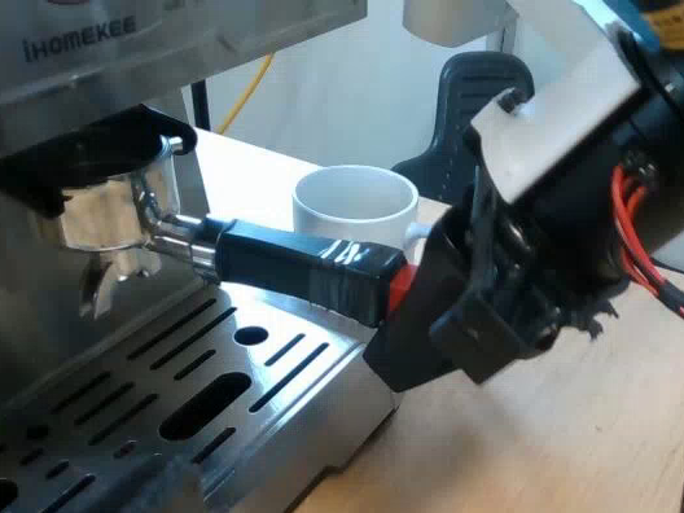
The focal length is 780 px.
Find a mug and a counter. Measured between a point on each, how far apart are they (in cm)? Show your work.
Mug: pixel (356, 206), depth ~ 54.3 cm
Counter: pixel (553, 479), depth ~ 43.6 cm
Offset in the image plane ~ 20.6 cm
Depth offset = 54.3 - 43.6 = 10.7 cm
Total distance = sqrt(offset in the image plane**2 + depth offset**2) = sqrt(20.6**2 + 10.7**2) = 23.2 cm
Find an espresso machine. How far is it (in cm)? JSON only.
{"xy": [74, 52], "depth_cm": 22.0}
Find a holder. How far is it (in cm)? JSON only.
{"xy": [119, 214], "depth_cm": 30.6}
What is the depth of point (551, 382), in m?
0.507
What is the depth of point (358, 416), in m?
0.420
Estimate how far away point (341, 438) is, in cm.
40.9
